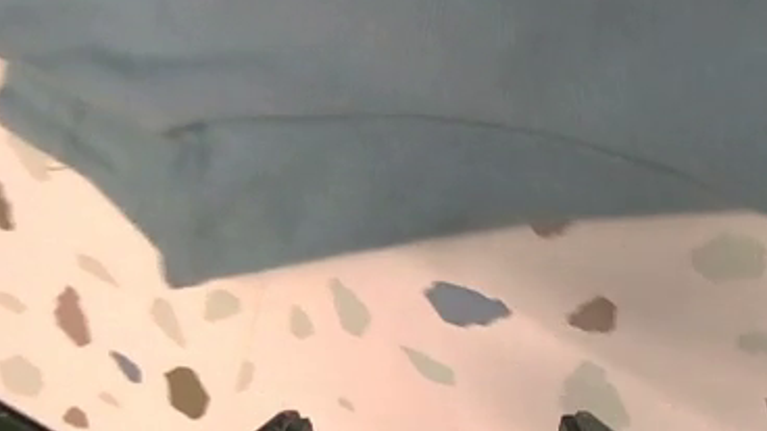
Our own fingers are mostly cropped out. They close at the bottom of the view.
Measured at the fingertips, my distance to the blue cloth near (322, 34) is 3 inches.
